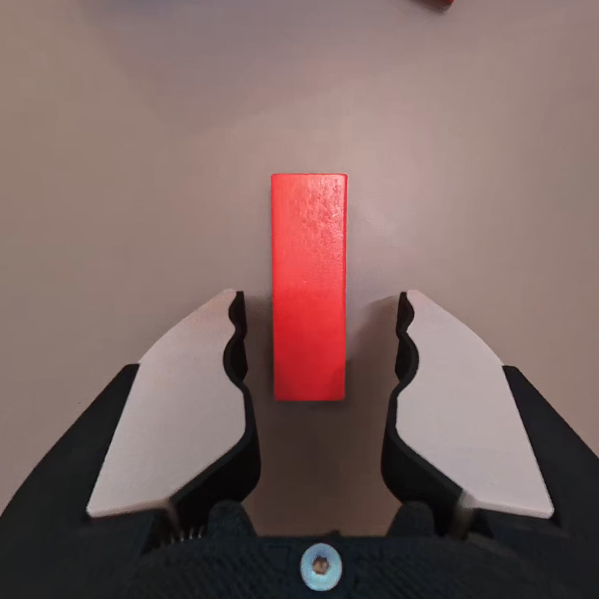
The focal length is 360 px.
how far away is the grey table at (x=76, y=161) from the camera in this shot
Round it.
The camera is 0.16 meters from the grey table at (x=76, y=161).
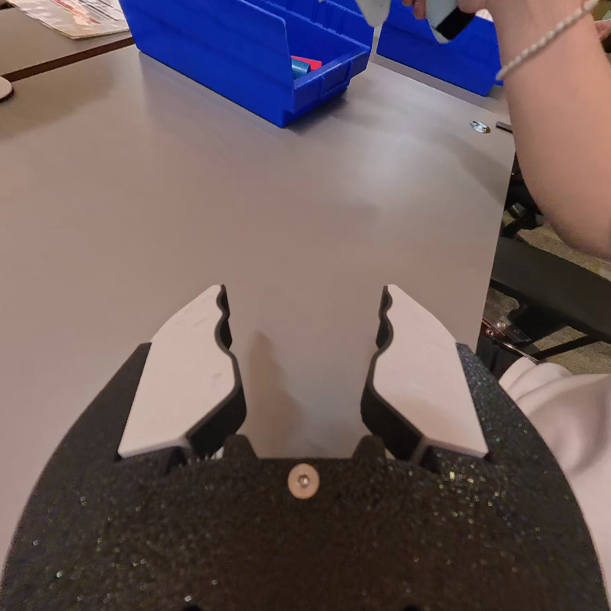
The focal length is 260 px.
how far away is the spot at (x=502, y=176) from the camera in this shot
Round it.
The camera is 0.36 meters from the spot at (x=502, y=176).
